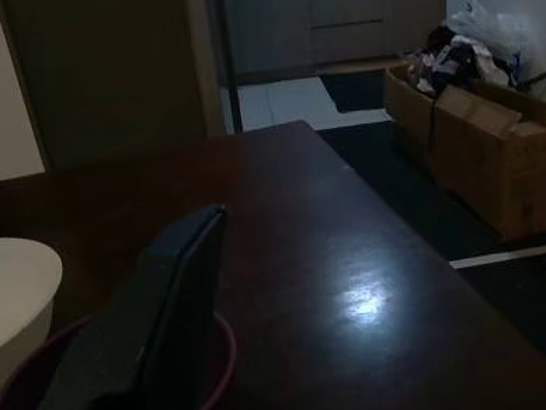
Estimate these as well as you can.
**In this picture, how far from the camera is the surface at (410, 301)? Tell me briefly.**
36.6 cm or so.

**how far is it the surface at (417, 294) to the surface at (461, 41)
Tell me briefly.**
About 152.2 cm.

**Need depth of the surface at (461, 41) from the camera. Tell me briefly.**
Its depth is about 169.8 cm.

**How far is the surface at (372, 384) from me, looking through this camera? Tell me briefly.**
I'd say 30.9 cm.

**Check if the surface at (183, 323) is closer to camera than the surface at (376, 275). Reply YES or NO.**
YES

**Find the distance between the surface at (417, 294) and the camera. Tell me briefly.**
Looks like 37.2 cm.

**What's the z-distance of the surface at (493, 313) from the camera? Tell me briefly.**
Its depth is about 34.2 cm.

